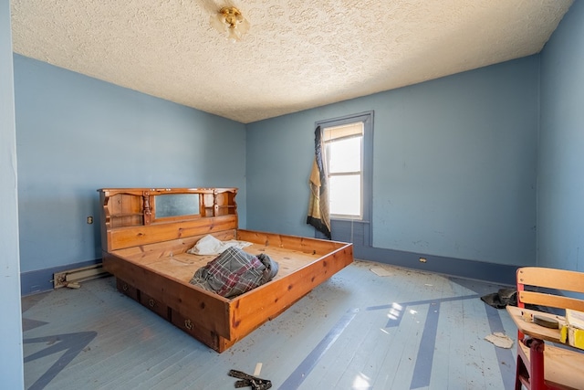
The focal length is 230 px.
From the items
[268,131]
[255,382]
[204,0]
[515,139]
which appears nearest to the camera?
[255,382]

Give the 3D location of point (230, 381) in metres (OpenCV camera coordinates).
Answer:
(-0.35, 1.06, 1.29)

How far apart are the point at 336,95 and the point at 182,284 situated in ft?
10.6

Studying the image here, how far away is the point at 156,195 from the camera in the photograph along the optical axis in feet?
10.2

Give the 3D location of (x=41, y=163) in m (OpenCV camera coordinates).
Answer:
(-2.80, -0.36, 2.53)

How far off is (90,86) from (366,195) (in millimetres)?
4000

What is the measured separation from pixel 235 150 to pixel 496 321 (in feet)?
14.9

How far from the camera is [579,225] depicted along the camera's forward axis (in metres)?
1.64

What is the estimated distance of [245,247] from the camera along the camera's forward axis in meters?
3.29

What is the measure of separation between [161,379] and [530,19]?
3.84 metres

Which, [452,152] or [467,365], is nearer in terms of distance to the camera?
[467,365]

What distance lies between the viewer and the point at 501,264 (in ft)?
8.38

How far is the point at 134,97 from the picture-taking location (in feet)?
10.6

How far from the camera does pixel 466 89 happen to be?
2748mm

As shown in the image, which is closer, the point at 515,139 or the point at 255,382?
the point at 255,382

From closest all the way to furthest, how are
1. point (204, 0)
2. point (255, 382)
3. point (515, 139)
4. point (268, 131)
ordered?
point (255, 382) → point (204, 0) → point (515, 139) → point (268, 131)

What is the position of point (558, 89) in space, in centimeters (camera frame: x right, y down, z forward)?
(233, -91, 197)

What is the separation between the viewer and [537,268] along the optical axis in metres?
1.13

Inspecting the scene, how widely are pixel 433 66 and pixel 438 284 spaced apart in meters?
2.52

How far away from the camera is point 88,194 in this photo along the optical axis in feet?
9.39

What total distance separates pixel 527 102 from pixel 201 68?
144 inches

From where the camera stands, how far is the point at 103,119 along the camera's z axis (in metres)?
2.97

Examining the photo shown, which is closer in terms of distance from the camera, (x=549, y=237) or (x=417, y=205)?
(x=549, y=237)
